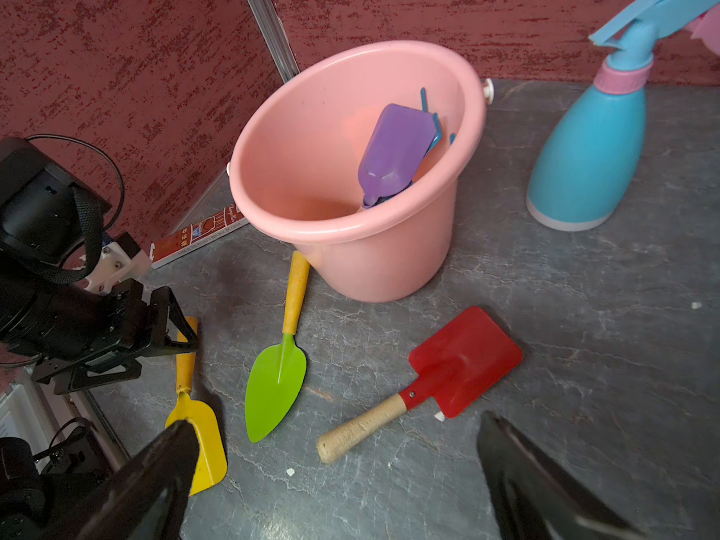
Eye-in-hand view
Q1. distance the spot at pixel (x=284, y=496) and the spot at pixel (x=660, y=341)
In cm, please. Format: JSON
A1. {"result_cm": 36.8}

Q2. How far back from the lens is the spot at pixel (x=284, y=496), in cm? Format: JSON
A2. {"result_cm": 29.7}

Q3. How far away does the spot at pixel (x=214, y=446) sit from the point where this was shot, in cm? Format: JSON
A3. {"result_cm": 32.4}

